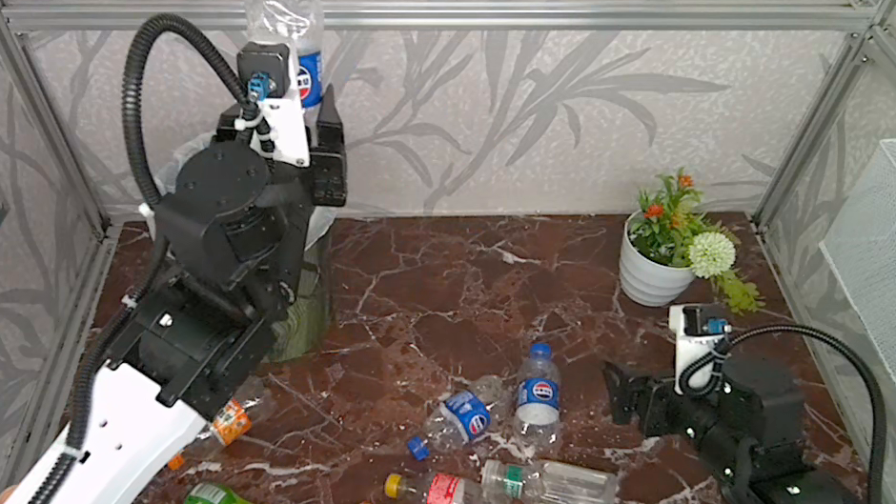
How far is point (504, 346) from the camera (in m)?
1.065
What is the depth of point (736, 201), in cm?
125.7
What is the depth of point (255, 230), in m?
0.427
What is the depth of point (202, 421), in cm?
46.5
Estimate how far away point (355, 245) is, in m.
1.207
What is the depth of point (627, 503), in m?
0.908
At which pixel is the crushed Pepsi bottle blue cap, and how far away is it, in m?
(465, 415), 0.940 m
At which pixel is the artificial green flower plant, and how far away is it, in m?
(672, 222), 1.009 m
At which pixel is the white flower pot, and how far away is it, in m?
(650, 281), 1.053 m
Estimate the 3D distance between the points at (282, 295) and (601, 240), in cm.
83.0
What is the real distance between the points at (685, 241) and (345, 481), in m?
0.581
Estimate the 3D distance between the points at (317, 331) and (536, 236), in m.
0.424
